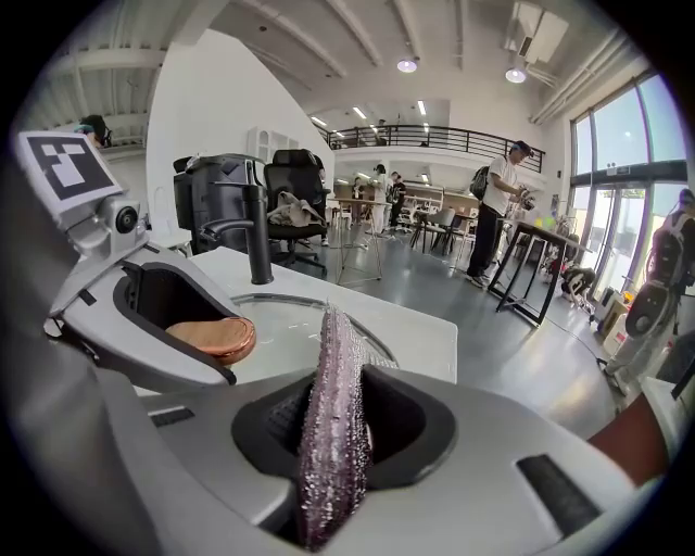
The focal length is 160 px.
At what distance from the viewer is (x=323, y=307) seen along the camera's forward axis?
23.5cm

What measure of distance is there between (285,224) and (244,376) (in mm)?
1318

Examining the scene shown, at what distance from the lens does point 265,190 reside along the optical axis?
244 millimetres

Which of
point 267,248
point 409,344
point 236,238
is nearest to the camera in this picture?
point 409,344

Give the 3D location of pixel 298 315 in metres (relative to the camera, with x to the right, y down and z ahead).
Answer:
(-0.072, 0.048, 0.222)

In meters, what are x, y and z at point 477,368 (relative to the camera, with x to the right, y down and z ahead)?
(0.659, 0.450, 0.659)

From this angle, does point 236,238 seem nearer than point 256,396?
No

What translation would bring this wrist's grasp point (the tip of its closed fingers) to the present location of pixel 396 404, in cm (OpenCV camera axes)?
(2.8, 0.3, -4.4)

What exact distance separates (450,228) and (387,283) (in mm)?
1817

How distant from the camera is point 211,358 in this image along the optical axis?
69 millimetres

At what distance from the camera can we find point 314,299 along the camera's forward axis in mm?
242

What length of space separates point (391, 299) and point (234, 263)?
3.508 ft

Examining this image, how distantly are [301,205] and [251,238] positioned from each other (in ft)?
3.679

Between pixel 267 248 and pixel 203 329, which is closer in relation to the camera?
pixel 203 329

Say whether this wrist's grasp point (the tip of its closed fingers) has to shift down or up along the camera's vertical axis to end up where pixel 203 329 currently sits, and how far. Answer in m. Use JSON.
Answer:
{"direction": "up", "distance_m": 0.021}

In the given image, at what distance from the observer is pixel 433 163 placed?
3.952 metres

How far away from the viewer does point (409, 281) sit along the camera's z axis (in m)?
1.516

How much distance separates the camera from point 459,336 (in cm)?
87.8

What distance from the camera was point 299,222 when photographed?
1193mm

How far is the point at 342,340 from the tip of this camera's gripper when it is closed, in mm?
19

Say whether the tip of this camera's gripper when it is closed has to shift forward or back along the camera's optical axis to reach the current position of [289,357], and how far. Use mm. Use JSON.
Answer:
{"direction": "forward", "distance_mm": 57}

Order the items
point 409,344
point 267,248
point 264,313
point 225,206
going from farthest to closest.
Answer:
1. point 225,206
2. point 267,248
3. point 264,313
4. point 409,344

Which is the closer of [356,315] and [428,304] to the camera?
[356,315]

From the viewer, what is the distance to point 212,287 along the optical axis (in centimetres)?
11.1

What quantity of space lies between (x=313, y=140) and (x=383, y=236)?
104.81 inches

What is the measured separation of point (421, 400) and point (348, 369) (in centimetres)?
3.9

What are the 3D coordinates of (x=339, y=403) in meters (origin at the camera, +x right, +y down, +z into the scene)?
(-0.004, 0.052, 0.060)
